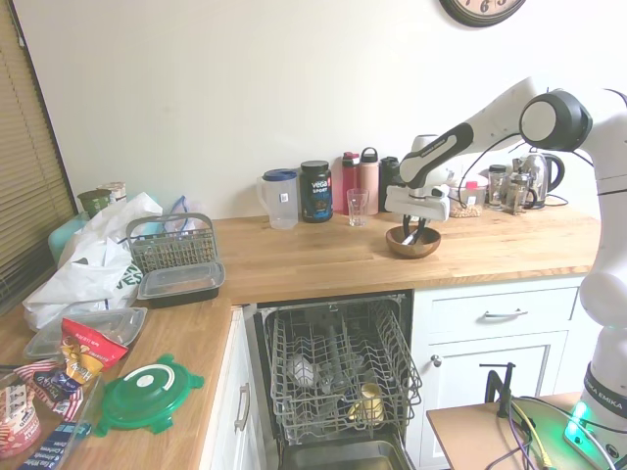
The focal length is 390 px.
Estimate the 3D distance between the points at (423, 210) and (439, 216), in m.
0.051
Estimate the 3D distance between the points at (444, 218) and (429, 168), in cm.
25.4
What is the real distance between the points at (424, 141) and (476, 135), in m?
0.241
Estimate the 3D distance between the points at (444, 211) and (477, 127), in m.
0.345
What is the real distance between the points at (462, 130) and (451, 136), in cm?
3.4
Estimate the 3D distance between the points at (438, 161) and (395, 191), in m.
0.276
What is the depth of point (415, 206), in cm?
121.8
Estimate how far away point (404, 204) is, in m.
1.233
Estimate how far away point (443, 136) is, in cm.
94.5
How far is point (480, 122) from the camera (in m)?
0.879
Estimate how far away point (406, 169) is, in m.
1.048
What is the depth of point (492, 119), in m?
0.856
